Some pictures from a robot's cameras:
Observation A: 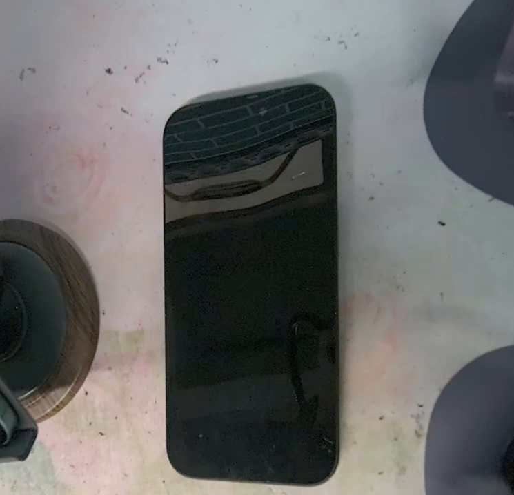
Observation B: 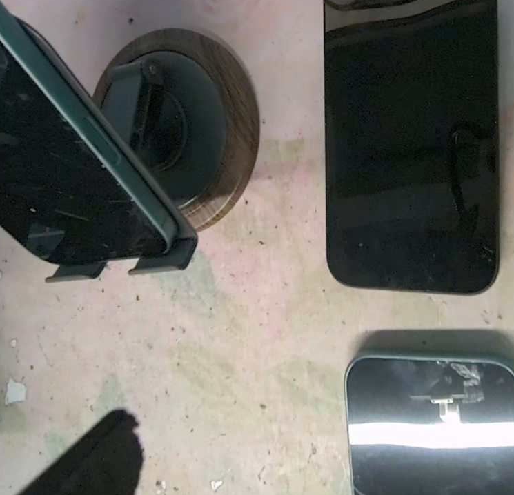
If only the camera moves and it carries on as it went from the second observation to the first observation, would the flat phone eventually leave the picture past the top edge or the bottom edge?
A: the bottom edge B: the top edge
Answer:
A
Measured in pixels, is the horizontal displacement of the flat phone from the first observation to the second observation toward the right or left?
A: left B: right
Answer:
B
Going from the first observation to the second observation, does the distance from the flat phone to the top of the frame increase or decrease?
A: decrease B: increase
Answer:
A
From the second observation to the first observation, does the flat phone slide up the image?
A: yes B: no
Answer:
B
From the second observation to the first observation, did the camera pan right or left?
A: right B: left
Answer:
A
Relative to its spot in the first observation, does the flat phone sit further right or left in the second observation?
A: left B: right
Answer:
B
